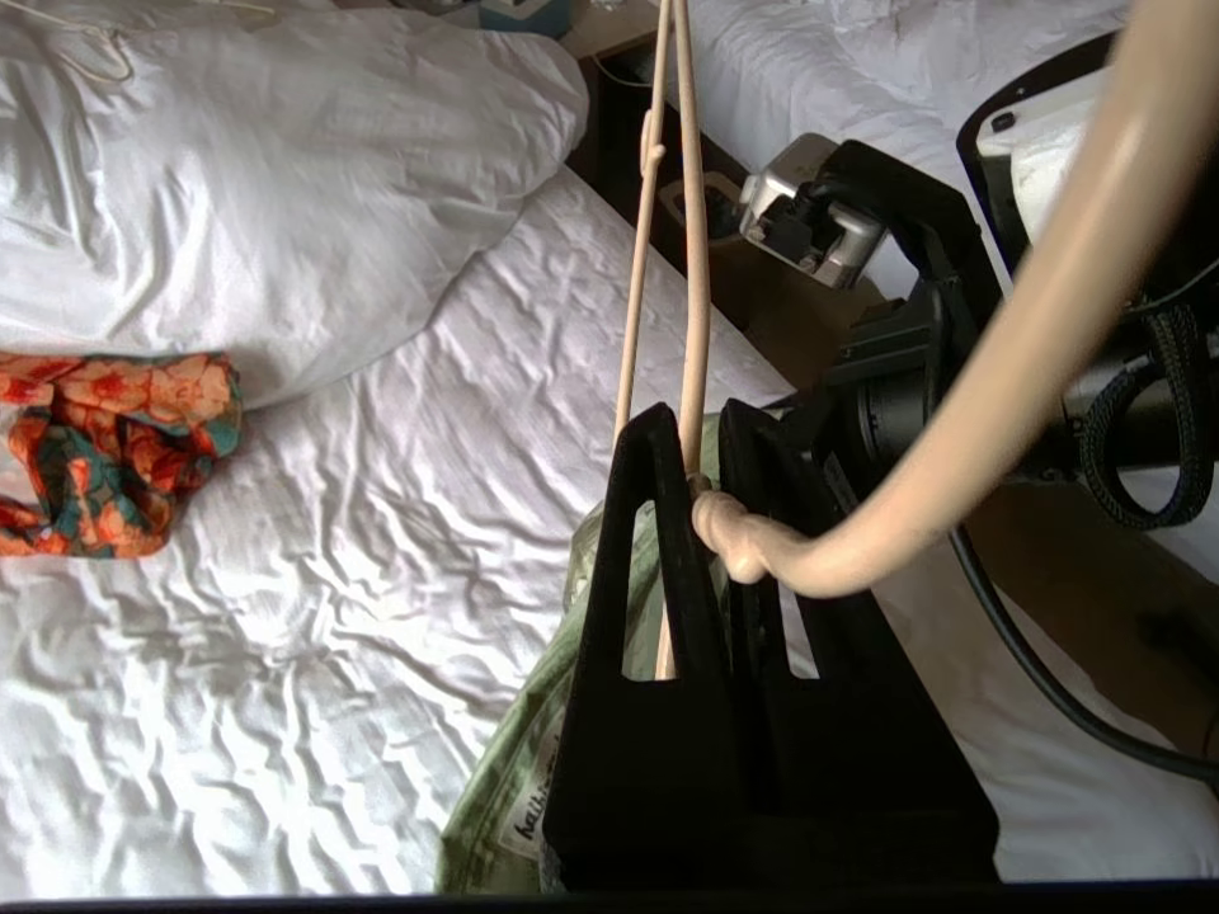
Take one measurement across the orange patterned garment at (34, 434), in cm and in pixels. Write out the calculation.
Real span ≈ 22.1 cm
Endpoints: (34, 357), (34, 554)
Span in the image = 554 - 357 = 197 px
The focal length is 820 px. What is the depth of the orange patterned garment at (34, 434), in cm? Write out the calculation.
Distance from the camera = focal length · real span / span in the image = 820 · 22.1 / 197 = 92.0 cm
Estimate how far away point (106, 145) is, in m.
0.864
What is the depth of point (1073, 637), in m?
1.509
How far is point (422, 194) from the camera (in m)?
1.039
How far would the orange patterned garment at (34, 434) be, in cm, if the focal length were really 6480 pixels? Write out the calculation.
Distance from the camera = focal length · real span / span in the image = 6480 · 22.1 / 197 = 726.9 cm
